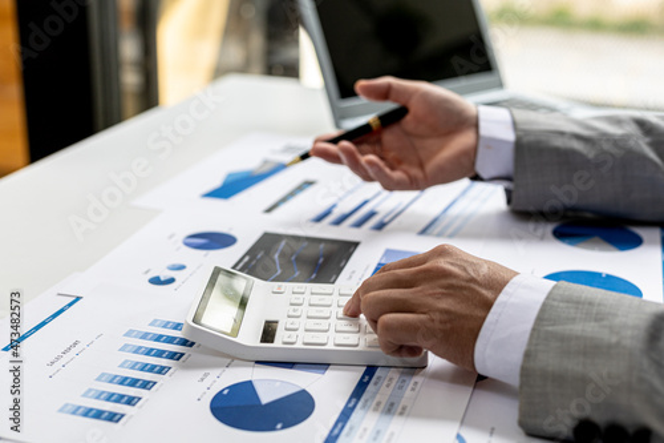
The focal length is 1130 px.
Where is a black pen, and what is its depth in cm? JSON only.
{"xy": [361, 129], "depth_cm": 106.1}
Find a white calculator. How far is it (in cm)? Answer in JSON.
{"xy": [283, 322], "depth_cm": 77.9}
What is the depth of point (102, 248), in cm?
91.7
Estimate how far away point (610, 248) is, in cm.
94.7
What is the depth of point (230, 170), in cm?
112.0
